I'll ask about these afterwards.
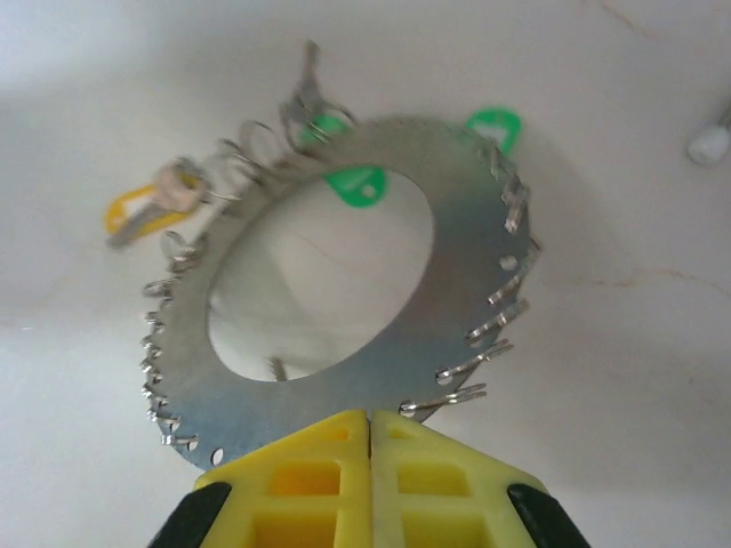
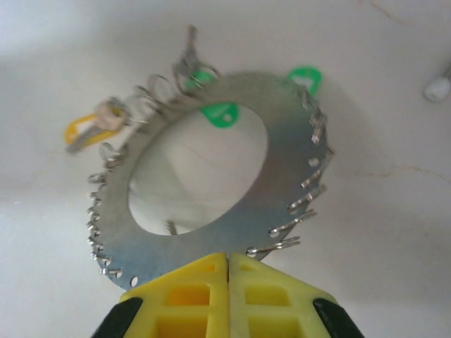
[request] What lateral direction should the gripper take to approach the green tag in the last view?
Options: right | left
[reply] right
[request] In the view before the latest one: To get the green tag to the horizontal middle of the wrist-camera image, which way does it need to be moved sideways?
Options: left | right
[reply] left
